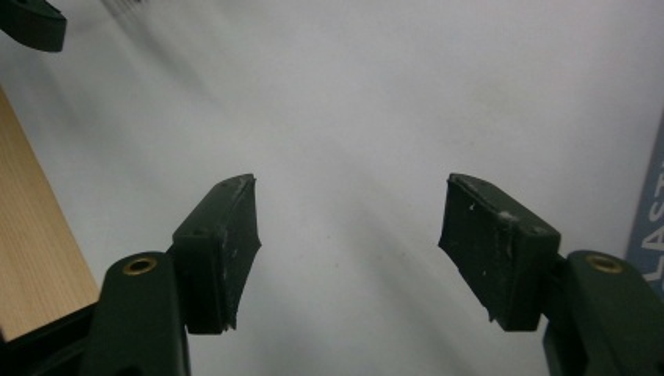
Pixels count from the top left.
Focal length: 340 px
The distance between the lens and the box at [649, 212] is 14.0cm.
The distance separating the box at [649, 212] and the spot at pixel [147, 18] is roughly 31.3cm.
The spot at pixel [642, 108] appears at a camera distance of 16.0cm.
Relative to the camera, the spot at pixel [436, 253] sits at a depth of 14.8cm.
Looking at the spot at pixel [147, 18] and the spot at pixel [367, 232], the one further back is the spot at pixel [147, 18].
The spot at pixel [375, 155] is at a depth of 17.1cm.
